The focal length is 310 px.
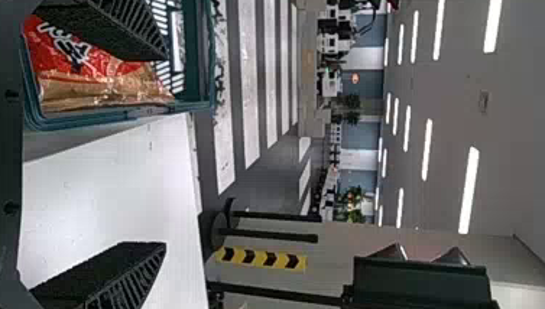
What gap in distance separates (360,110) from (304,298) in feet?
38.14

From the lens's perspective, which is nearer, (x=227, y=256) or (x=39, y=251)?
(x=39, y=251)

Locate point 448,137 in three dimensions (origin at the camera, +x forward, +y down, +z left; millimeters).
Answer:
(4876, -266, -2818)

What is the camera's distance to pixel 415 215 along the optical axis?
6774 mm

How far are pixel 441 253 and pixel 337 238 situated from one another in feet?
2.97

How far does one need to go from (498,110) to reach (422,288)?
2.56 m

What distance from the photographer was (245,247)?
2.85 metres

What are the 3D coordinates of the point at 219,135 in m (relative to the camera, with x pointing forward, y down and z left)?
(2.757, -0.171, 0.463)

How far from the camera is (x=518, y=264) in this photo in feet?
7.92

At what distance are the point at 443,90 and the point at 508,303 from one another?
3.95m

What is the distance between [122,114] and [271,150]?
4.24 m

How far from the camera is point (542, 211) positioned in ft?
8.08

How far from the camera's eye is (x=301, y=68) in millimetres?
6682

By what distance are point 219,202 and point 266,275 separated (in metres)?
0.76

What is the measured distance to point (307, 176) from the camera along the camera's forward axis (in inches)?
337.43

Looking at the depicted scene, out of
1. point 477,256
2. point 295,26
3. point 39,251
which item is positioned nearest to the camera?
point 39,251

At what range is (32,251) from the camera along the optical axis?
0.39 meters

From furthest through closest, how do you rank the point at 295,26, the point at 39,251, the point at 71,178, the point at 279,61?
the point at 295,26 > the point at 279,61 > the point at 71,178 > the point at 39,251

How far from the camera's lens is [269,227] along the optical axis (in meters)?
3.44

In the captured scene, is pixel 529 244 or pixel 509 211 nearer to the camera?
pixel 529 244

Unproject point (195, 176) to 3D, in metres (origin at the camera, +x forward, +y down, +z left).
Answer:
(2.389, 0.169, 0.574)

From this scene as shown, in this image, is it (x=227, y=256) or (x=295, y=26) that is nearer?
(x=227, y=256)

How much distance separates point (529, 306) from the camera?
7.220 ft
